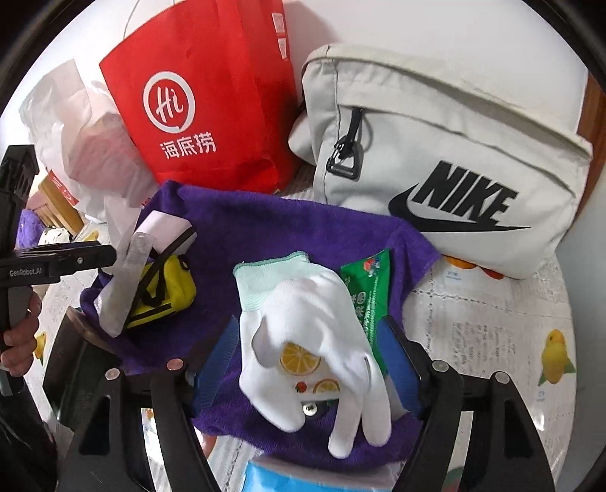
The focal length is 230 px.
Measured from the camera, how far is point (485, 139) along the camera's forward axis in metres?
0.129

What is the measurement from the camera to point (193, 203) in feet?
0.895

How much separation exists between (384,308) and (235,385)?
0.124 m

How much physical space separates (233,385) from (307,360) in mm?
70

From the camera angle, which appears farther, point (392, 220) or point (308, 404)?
point (392, 220)

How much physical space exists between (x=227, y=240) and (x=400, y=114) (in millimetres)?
215

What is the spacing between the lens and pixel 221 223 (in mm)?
268

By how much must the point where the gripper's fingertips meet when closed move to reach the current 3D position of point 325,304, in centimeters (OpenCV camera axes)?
(0.9, -0.9, 0.7)

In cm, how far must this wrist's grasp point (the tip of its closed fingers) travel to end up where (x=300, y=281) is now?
3.3

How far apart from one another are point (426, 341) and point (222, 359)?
0.161m

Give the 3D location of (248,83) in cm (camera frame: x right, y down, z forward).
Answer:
(-5.7, -16.6, 17.2)

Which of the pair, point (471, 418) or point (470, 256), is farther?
point (470, 256)

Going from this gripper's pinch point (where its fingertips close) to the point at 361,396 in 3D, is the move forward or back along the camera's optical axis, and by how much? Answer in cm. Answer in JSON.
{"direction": "back", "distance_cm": 2.3}

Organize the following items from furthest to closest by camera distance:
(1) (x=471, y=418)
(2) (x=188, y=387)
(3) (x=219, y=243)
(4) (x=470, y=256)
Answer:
(3) (x=219, y=243) → (4) (x=470, y=256) → (1) (x=471, y=418) → (2) (x=188, y=387)

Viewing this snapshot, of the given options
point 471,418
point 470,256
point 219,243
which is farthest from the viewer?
point 219,243

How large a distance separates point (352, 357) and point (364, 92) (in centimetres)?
19.4

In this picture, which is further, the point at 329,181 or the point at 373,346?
the point at 329,181

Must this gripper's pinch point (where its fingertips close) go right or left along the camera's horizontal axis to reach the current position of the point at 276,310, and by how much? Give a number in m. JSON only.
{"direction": "left", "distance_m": 0.019}

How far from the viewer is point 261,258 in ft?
0.762

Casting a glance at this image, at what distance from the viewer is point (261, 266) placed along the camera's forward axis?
20.2cm

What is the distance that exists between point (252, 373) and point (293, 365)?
0.025 metres

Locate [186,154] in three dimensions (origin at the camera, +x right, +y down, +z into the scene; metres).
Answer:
(-0.158, -0.133, 0.253)

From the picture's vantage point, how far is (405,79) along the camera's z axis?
0.133 m

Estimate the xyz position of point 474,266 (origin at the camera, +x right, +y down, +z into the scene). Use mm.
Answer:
(178, 9, 205)

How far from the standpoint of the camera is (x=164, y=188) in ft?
0.879

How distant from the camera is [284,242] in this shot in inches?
9.49

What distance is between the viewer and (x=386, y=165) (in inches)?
6.80
